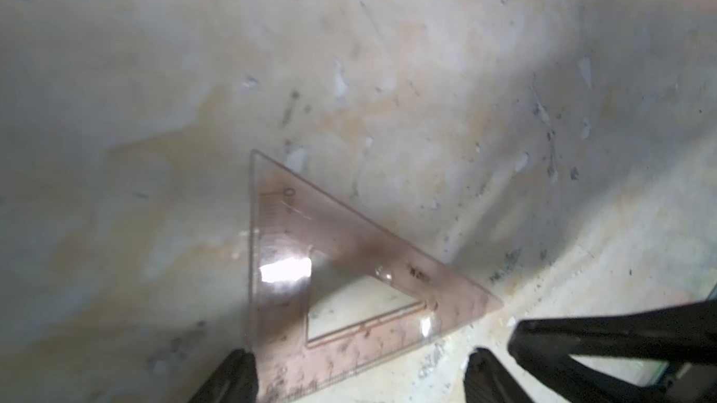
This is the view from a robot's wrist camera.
[request] What's the left/right, up/down, in/out move that gets the jaws onto the stencil ruler?
[reply] I'd say 1.9 cm left, 2.9 cm up and 2.2 cm forward.
